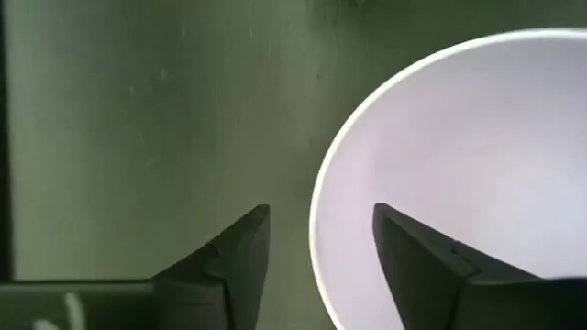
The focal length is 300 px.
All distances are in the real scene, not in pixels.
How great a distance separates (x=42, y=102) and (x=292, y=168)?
0.261 meters

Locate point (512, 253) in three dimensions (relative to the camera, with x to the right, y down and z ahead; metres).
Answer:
(0.167, 0.066, 0.227)

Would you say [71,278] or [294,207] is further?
[71,278]

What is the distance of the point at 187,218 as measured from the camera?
0.905ft

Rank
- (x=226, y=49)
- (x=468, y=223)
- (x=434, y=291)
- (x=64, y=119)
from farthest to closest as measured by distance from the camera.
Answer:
1. (x=64, y=119)
2. (x=226, y=49)
3. (x=468, y=223)
4. (x=434, y=291)

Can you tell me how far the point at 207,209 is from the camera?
0.272m

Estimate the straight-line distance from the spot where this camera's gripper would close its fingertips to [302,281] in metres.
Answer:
0.173

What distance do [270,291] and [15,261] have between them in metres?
0.274

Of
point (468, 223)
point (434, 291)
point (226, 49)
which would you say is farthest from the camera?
point (226, 49)

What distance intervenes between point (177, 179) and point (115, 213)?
75 mm

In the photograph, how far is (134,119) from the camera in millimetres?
279

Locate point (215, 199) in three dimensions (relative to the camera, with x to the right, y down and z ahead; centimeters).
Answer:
(-7.4, 2.9, 27.1)

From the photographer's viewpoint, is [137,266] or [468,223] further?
[137,266]

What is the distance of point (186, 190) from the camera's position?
0.901 ft

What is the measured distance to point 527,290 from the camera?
4.4 cm

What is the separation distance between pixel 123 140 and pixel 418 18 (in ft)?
0.930

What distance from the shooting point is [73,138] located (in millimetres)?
291

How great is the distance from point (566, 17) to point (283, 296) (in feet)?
1.033

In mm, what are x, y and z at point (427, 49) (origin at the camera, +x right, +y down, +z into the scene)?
(106, -95, 237)

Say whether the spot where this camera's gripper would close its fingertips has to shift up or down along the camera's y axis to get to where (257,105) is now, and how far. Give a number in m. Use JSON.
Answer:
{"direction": "up", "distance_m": 0.073}

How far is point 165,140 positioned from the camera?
275mm

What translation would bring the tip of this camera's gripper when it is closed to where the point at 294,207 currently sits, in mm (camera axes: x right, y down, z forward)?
(-11, 16, 150)

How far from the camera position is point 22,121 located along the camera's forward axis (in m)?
0.299

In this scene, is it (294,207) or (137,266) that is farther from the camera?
(137,266)

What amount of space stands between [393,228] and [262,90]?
19.9 centimetres

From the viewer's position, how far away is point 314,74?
0.251 meters

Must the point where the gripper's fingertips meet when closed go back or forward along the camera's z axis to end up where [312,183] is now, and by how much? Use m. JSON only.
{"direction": "forward", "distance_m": 0.146}
